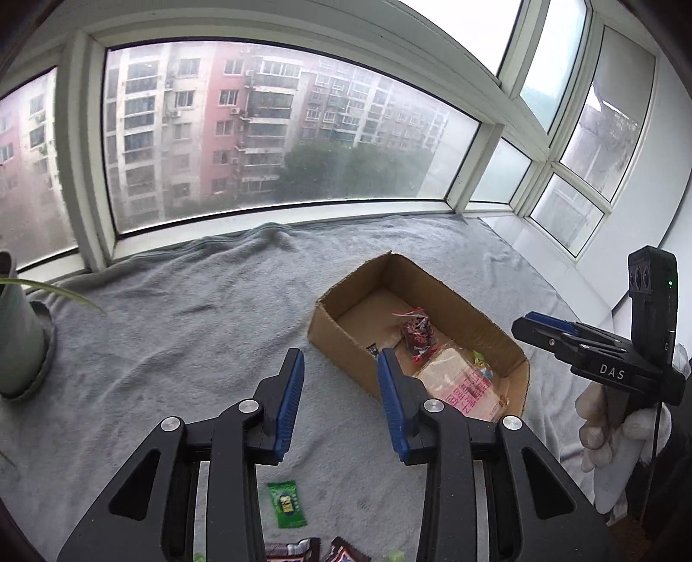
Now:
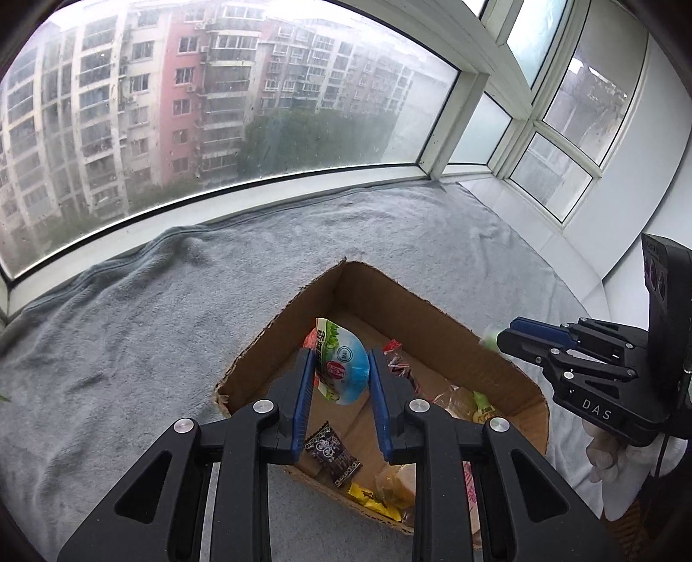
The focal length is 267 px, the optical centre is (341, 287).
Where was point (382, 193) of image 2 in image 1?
[415, 220]
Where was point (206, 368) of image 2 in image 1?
[295, 308]
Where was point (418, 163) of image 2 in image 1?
[445, 199]
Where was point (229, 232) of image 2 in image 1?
[306, 233]
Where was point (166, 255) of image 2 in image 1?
[264, 240]
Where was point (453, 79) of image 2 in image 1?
[476, 128]
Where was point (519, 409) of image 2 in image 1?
[508, 371]
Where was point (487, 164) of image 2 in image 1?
[509, 203]
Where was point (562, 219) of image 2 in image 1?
[576, 254]
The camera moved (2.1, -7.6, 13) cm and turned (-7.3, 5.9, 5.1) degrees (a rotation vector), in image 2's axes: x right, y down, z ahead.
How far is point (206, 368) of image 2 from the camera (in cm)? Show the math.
Same point in image 1: (295, 308)
Lens distortion: too large to triangulate
Estimated depth ≈ 19.6 cm
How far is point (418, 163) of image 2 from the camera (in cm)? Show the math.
Same point in image 1: (445, 199)
Lens distortion: too large to triangulate
Estimated depth ≈ 61.5 cm
